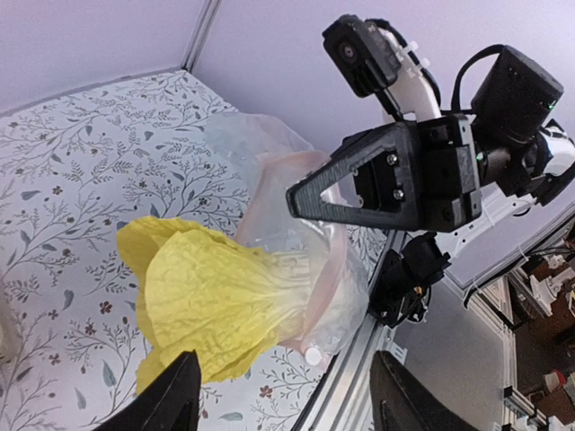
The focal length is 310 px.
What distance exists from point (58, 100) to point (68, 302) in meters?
0.429

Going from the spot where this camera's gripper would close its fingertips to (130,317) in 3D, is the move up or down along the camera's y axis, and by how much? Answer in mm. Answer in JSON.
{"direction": "down", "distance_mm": 78}

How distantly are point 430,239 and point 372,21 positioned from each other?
0.422 metres

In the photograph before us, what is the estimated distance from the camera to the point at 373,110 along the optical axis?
647 mm

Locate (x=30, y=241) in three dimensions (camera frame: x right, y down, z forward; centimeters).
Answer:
(-33.7, 3.9, 31.0)

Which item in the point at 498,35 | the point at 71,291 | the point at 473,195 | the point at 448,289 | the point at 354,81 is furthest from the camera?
the point at 448,289

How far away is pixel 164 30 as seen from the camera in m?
0.640

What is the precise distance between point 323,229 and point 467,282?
0.741m

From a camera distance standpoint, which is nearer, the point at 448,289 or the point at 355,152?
the point at 355,152

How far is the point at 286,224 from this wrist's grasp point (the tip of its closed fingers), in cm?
10.4

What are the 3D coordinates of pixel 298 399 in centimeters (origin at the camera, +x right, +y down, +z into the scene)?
(1.9, 25.3, 36.0)

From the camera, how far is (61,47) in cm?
42.9

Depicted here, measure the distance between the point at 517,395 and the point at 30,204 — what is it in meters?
1.088

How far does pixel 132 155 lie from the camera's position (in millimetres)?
491

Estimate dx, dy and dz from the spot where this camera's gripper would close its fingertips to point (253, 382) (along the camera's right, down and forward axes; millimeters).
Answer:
(-40, 167, 255)

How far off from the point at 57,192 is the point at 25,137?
150 mm

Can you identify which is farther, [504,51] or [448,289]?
[448,289]

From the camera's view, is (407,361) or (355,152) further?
(407,361)

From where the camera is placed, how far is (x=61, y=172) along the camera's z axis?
394 millimetres

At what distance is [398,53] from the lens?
0.169 m

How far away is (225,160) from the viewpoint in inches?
23.76

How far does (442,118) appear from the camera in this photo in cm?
16.0

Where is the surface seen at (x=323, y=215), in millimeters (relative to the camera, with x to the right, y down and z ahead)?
(21, 2, 164)

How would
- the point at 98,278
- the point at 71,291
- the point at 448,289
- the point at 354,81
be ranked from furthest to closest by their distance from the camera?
the point at 448,289 > the point at 98,278 > the point at 71,291 > the point at 354,81

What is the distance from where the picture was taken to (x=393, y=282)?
55.3 cm

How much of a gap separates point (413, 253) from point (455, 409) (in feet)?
1.106

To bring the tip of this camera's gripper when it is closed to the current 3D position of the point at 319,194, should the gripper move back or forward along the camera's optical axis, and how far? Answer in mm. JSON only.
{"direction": "forward", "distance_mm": 68}
